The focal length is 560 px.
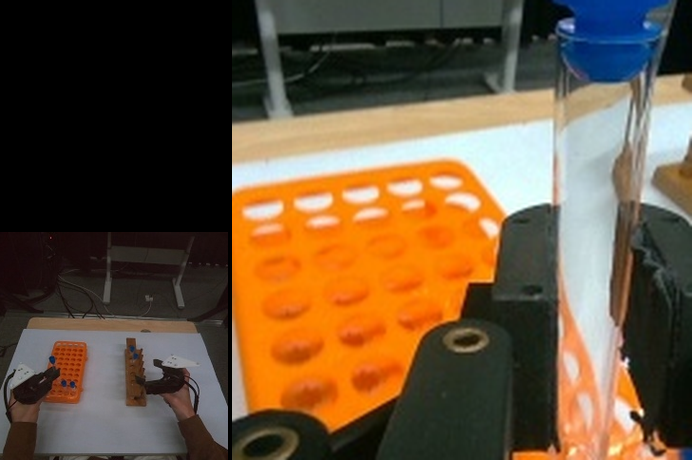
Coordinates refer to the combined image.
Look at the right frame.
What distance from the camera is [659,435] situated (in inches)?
3.16

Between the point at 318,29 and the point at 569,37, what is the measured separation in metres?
1.779

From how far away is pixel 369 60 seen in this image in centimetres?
217.4

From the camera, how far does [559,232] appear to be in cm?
7.9

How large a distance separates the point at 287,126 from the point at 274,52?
4.224 feet

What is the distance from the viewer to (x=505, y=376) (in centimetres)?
6.4

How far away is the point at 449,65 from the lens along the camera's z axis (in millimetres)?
2197

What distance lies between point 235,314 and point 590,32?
19.5 cm

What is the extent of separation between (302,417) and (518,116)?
481 mm

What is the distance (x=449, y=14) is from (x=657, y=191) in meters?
1.554

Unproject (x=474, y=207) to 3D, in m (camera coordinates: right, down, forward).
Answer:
(0.008, -0.012, 0.289)

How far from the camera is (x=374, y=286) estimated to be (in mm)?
233

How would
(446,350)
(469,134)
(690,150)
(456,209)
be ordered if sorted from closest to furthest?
1. (446,350)
2. (456,209)
3. (690,150)
4. (469,134)

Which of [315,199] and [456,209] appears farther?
[315,199]

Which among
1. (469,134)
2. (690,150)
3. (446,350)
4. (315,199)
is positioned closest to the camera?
(446,350)

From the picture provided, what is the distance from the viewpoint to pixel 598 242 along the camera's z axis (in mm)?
77

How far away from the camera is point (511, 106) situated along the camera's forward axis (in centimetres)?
54.0

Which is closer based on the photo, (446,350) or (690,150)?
(446,350)

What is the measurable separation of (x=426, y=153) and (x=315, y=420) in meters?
0.360

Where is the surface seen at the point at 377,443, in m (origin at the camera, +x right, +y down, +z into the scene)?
(-0.010, 0.027, 0.071)

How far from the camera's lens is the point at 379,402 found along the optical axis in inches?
7.49

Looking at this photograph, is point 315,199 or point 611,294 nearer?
point 611,294

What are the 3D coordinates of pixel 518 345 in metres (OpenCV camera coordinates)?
(0.008, 0.016, 0.078)
